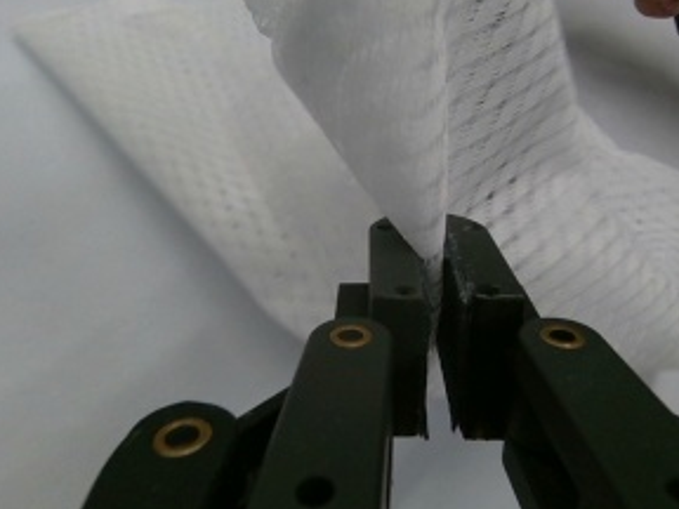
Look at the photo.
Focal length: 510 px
Work out how far pixel [293, 137] is from the camera's viewpoint. Answer in centimetres. Round it. Tell me briefly.

Close to 22 centimetres.

Work out how far pixel [152, 24] is from the camera's viewpoint. Answer in centimetres. Round it. Tell me briefly.

Close to 24 centimetres.

Work out how far pixel [130, 166] is from the camera's viewpoint. Answer in centimetres. Round it. Tell me briefly.

Close to 20 centimetres.

